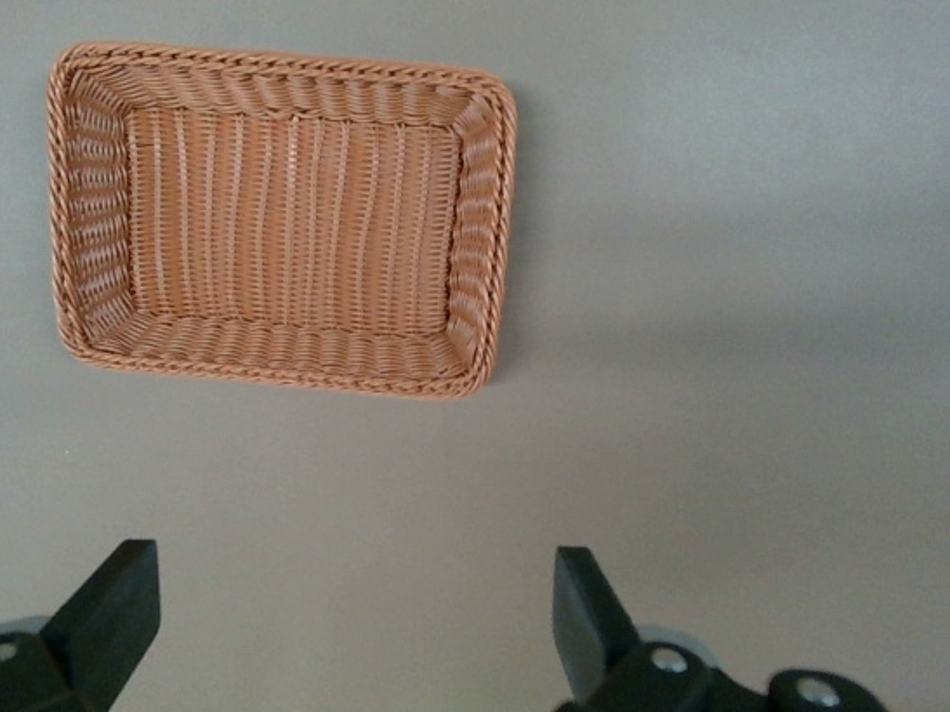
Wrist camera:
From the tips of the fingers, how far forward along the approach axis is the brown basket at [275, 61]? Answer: 340 mm from the fingertips.
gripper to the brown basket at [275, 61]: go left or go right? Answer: Left, as far as I can tell.
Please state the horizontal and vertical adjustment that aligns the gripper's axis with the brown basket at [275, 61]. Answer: Move the gripper 80 mm to the left and 226 mm up.
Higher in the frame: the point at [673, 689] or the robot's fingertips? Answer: The robot's fingertips are higher in the frame.
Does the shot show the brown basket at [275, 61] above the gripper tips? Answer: Yes.
